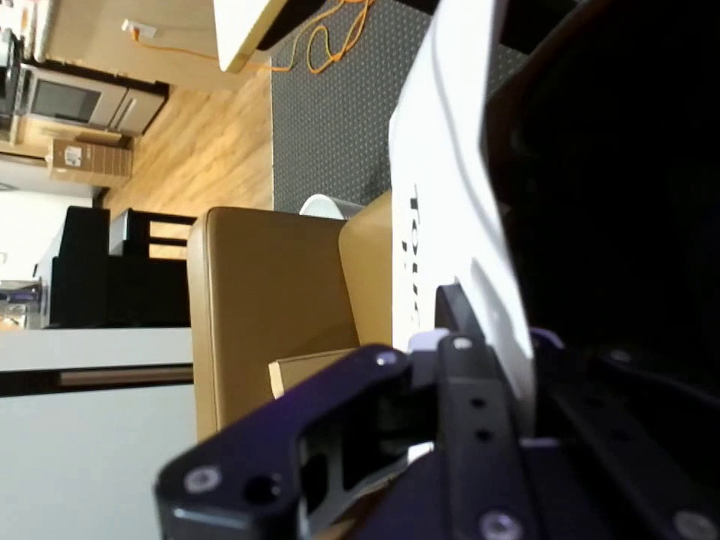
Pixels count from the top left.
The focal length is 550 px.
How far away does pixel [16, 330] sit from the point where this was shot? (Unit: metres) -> 1.769 metres.
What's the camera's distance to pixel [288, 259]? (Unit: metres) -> 0.959 metres.
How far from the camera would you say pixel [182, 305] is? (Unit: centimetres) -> 207.9 centimetres.
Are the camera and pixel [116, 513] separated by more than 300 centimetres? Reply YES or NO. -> NO.
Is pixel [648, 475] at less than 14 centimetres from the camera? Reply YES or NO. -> YES.
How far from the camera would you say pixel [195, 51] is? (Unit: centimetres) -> 240.1 centimetres.
